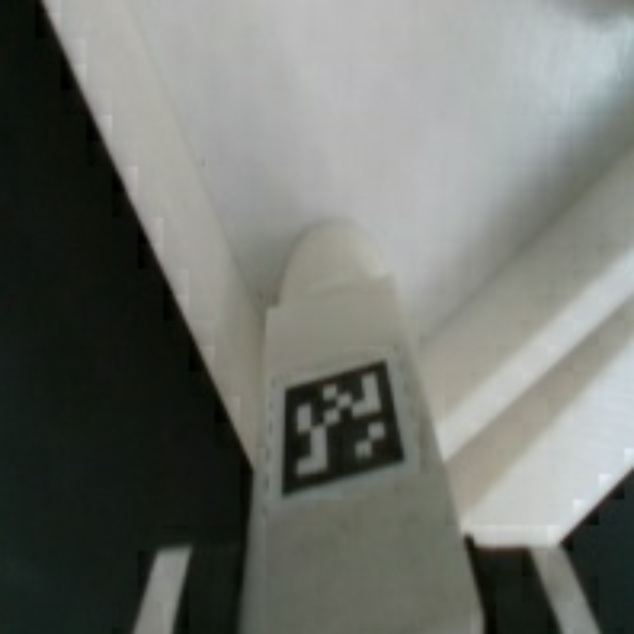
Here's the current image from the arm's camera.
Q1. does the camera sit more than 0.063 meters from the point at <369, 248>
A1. yes

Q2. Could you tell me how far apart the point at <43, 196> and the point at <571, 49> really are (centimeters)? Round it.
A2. approx 15 centimeters

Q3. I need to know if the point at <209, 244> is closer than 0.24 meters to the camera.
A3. yes

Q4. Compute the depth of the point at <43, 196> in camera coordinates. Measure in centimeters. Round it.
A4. Looks like 14 centimeters.

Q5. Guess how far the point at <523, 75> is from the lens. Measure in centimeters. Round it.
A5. The camera is 14 centimeters from the point at <523, 75>.

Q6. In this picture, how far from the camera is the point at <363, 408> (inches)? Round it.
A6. Roughly 3 inches from the viewpoint.

